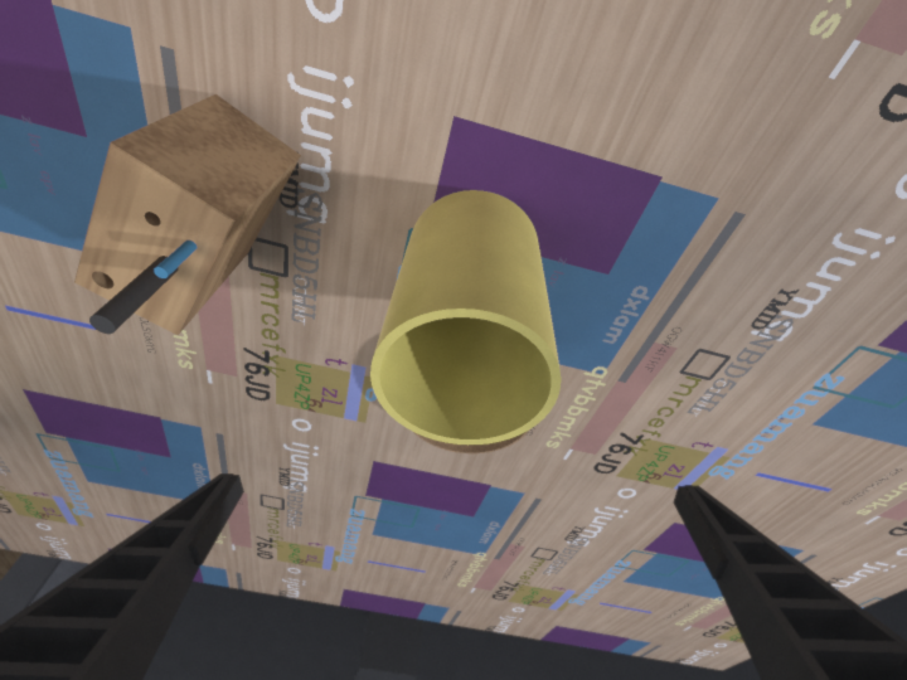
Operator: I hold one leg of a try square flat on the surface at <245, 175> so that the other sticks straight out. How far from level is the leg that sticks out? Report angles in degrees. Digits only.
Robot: 0
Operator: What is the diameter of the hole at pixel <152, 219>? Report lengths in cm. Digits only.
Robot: 0.6
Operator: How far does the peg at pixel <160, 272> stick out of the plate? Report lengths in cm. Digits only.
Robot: 2.0
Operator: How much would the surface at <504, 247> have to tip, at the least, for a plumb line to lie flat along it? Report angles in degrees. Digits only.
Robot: 0
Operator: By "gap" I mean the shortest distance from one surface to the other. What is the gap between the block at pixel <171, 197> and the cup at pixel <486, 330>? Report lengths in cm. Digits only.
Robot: 6.5
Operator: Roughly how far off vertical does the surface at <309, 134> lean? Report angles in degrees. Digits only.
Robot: 90
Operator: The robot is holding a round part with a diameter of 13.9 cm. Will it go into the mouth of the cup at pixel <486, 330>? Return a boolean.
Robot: false
